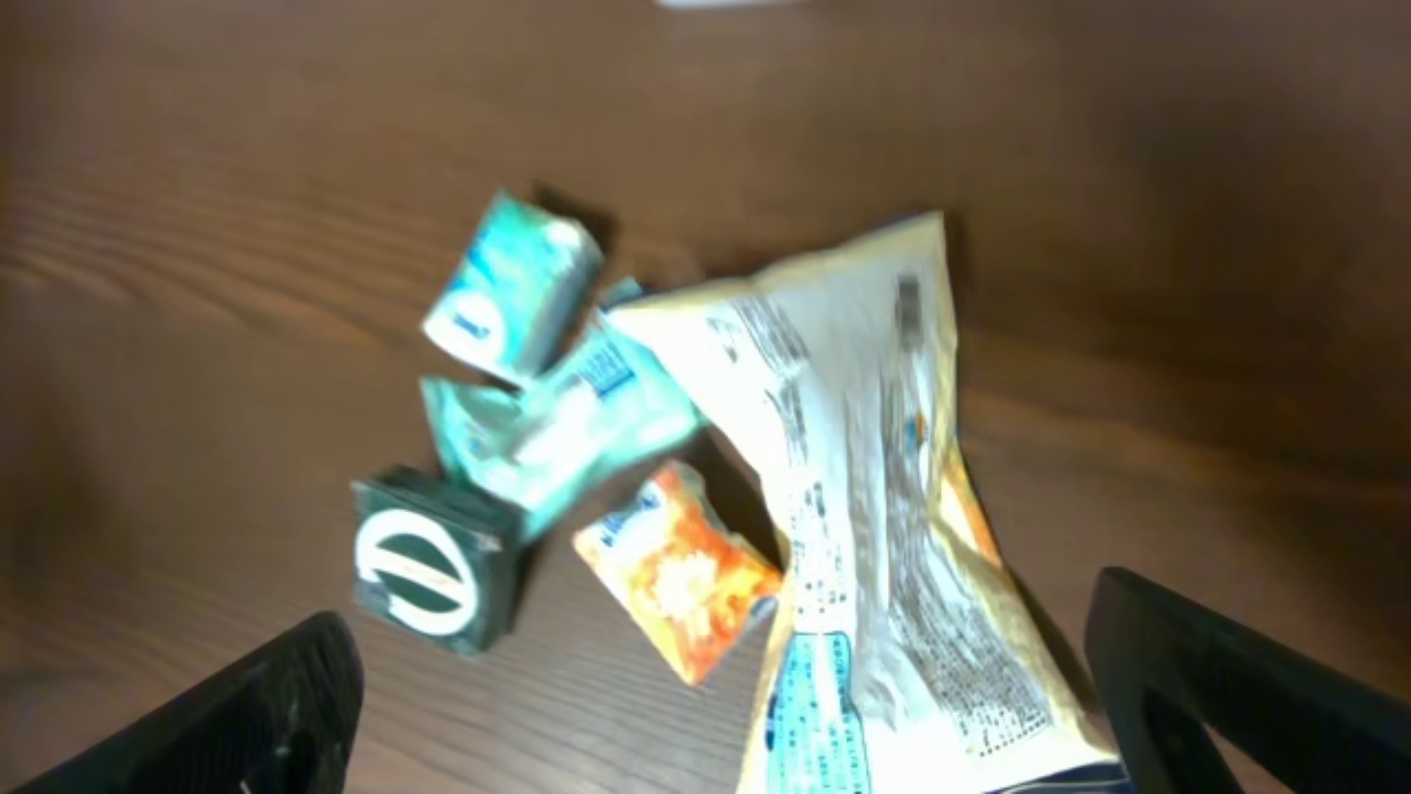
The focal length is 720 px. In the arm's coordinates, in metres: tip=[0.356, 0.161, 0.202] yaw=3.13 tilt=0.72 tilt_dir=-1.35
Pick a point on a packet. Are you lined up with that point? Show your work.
Packet: pixel (684, 572)
Where the gripper would land if lowered vertically: (783, 621)
Error right in the image ~ -0.038 m
Error up in the image ~ 0.015 m
Image right, in the arm's axes = (cos(yaw), sin(yaw)) = (cos(3.13), sin(3.13)) = (-1.000, 0.012)
Image up, in the arm's axes = (-sin(yaw), cos(yaw)) = (-0.012, -1.000)
Move = error right * image right + error up * image up = -0.038 * (-1.000, 0.012) + 0.015 * (-0.012, -1.000) = (0.038, -0.015) m
New position = tip + move = (0.356, 0.161) + (0.038, -0.015) = (0.394, 0.146) m
Length of the move = sqrt(0.038**2 + (-0.015)**2) = 0.041 m
Lined up (within 0.02 m)? 0.041 >= 0.02, so no
